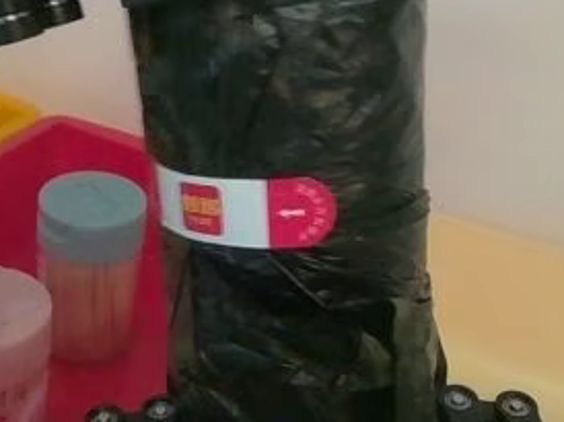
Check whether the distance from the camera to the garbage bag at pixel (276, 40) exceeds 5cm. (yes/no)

yes

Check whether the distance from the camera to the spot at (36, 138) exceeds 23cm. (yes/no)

yes

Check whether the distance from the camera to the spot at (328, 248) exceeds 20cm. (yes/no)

no

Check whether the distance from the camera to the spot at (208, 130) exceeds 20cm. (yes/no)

no

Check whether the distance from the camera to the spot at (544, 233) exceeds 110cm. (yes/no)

no

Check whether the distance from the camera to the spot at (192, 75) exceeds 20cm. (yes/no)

no

